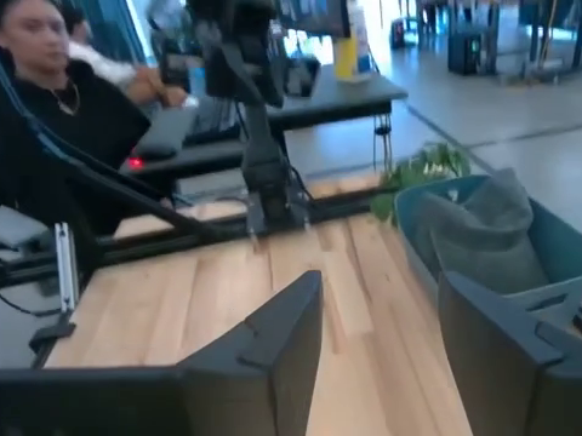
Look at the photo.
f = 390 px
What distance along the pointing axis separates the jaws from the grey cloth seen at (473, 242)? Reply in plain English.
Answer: Around 369 mm to go.
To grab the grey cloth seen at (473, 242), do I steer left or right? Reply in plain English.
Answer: Right, no doubt.
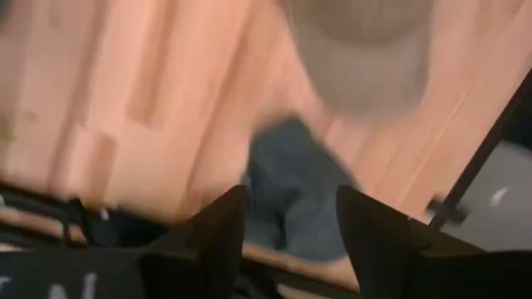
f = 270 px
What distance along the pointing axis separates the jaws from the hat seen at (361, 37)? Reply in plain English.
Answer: Around 234 mm to go.
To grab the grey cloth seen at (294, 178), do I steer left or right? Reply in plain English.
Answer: Right, no doubt.
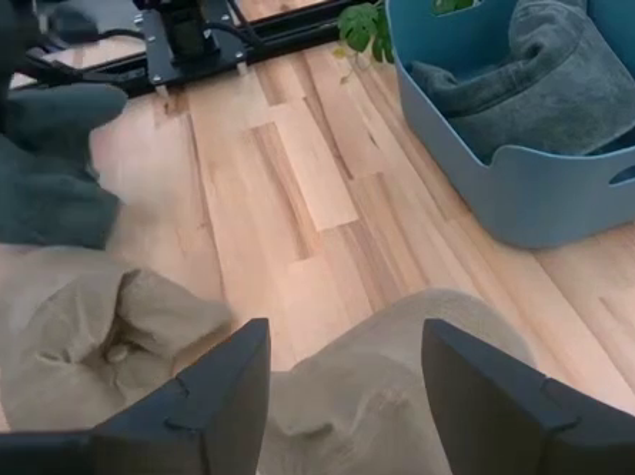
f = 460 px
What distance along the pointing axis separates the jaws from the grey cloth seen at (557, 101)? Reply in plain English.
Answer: Around 280 mm to go.
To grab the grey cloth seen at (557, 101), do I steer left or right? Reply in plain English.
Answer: Right, no doubt.
